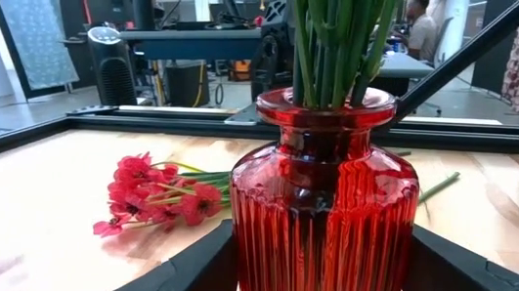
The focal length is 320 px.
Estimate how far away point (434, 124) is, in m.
0.471
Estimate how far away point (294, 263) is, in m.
0.079
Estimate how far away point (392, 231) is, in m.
0.080
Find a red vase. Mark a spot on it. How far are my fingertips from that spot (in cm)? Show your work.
Where the fingertips would meet: pixel (318, 234), depth ≈ 11.0 cm
Red vase: pixel (324, 189), depth ≈ 7.7 cm
Ahead = object depth - fingertip depth = 7.7 - 11.0 = -3.3 cm
Right of the fingertips ≈ -0.2 cm
Down from the fingertips ≈ -1.6 cm
Straight-line distance = √(ahead² + right² + down²) = √((-3.3)² + (-0.2)² + (-1.6)²) = 3.7 cm
